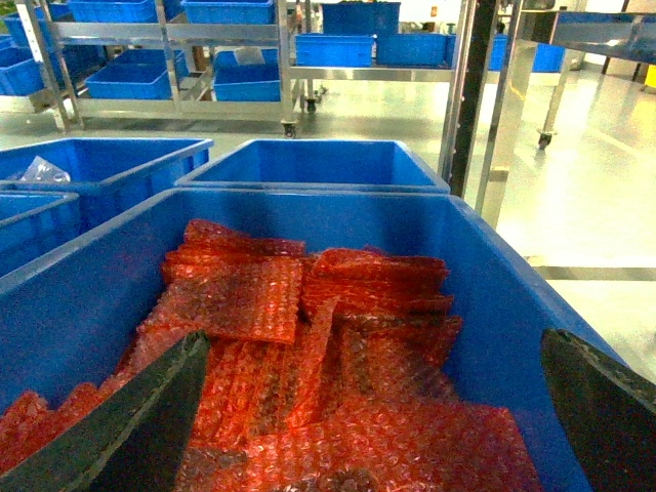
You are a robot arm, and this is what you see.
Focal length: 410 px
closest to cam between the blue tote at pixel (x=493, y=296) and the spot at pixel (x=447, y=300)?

The blue tote at pixel (x=493, y=296)

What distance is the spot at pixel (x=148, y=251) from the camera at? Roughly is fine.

Roughly 41 centimeters

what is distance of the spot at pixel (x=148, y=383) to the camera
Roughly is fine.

Roughly 8 centimeters

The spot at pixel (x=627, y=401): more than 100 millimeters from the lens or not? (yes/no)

No

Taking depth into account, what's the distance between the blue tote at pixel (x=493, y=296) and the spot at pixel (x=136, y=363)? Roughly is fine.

Roughly 28 centimeters

